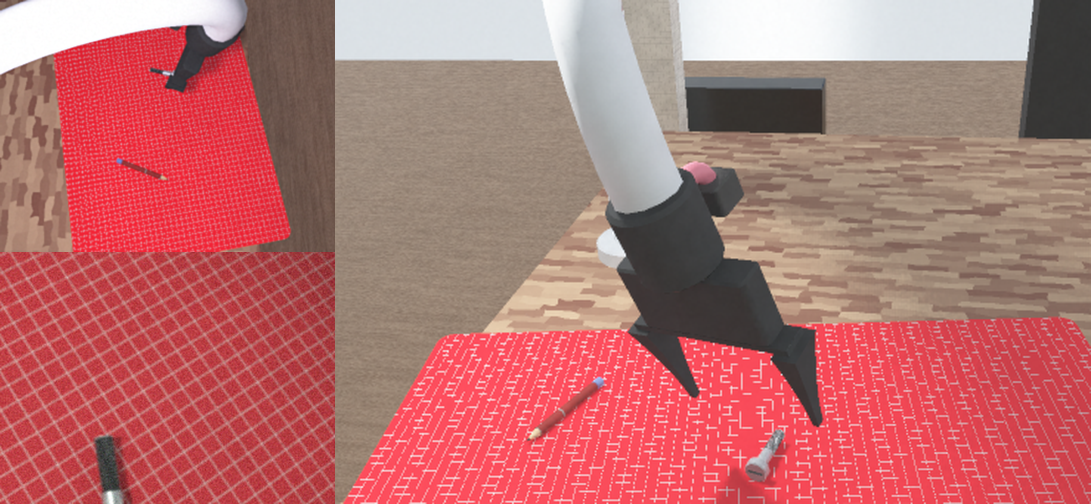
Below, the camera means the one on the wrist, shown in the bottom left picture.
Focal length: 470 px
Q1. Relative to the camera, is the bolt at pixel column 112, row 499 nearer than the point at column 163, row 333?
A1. yes

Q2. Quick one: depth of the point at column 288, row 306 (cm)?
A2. 28.0 cm

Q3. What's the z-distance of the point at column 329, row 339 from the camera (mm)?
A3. 279 mm

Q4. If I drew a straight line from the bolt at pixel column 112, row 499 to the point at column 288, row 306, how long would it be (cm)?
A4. 15.2 cm

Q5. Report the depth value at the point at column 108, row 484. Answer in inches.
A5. 8.4 in

